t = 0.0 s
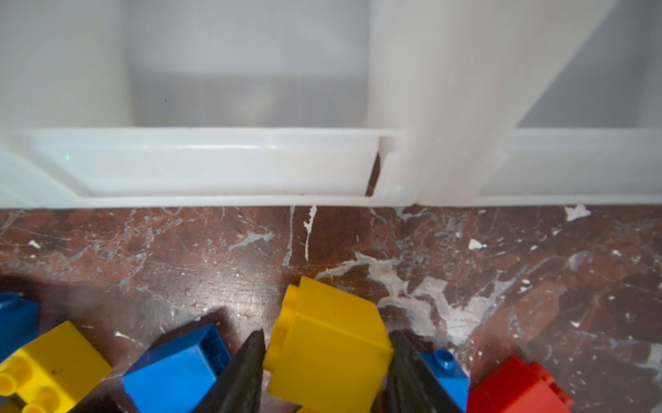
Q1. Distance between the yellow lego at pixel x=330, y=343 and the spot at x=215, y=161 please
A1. ~2.7 inches

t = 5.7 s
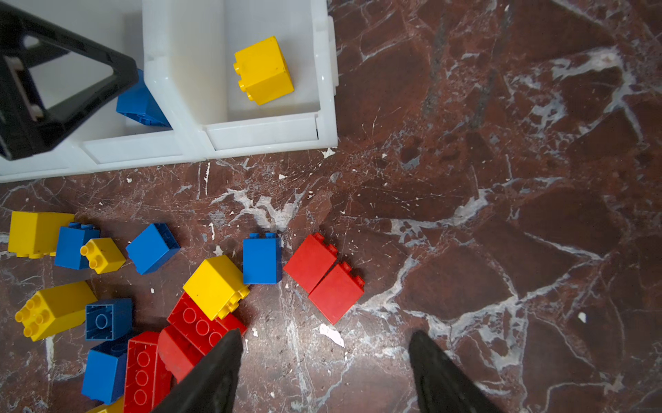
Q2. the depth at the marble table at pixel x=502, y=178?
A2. ~7.9 inches

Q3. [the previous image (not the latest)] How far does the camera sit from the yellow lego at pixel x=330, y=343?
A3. ~3.3 inches

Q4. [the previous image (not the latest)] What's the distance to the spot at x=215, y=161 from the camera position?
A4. ~2.6 inches

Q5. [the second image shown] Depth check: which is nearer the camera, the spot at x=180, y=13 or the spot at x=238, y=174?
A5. the spot at x=180, y=13

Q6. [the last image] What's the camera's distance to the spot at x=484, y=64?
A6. ~8.1 inches

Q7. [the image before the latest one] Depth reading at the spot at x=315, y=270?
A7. ~4.4 inches

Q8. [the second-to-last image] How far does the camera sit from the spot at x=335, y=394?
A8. ~3.3 inches

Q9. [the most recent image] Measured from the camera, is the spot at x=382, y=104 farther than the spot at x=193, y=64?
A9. yes

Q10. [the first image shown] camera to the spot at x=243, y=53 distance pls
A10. ~3.8 inches

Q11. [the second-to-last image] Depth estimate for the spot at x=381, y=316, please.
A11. ~4.6 inches

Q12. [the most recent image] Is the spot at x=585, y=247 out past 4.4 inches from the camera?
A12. yes

